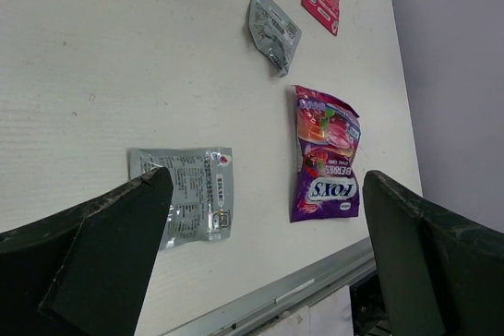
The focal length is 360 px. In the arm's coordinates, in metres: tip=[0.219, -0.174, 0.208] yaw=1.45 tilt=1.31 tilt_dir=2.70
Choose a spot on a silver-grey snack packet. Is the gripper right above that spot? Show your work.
Silver-grey snack packet: at (202, 202)
Where the gripper would land: (77, 204)
Error right in the picture ≈ 0.108 m
Error up in the picture ≈ 0.010 m
Picture right, in the arm's axes = (cos(yaw), sin(yaw)) = (cos(1.45), sin(1.45)) = (0.121, 0.993)
Picture up, in the arm's axes = (-sin(yaw), cos(yaw)) = (-0.993, 0.121)
Move = error right × picture right + error up × picture up = 0.108 × (0.121, 0.993) + 0.010 × (-0.993, 0.121) = (0.003, 0.108) m
Target = tip + move = (0.219, -0.174) + (0.003, 0.108) = (0.222, -0.066) m
Distance to move = √(0.003² + 0.108²) = 0.108 m
Lined up (within 0.02 m)? 0.108 ≥ 0.02, so no
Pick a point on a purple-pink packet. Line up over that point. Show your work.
Purple-pink packet: at (329, 132)
Where the gripper would land: (77, 204)
Error right in the picture ≈ 0.278 m
Error up in the picture ≈ 0.111 m
Picture right, in the arm's axes = (cos(yaw), sin(yaw)) = (cos(1.45), sin(1.45)) = (0.121, 0.993)
Picture up, in the arm's axes = (-sin(yaw), cos(yaw)) = (-0.993, 0.121)
Move = error right × picture right + error up × picture up = 0.278 × (0.121, 0.993) + 0.111 × (-0.993, 0.121) = (-0.077, 0.289) m
Target = tip + move = (0.219, -0.174) + (-0.077, 0.289) = (0.142, 0.115) m
Distance to move = √((-0.077)² + 0.289²) = 0.299 m
Lined up to begin with (within 0.02 m)? 0.299 ≥ 0.02, so no
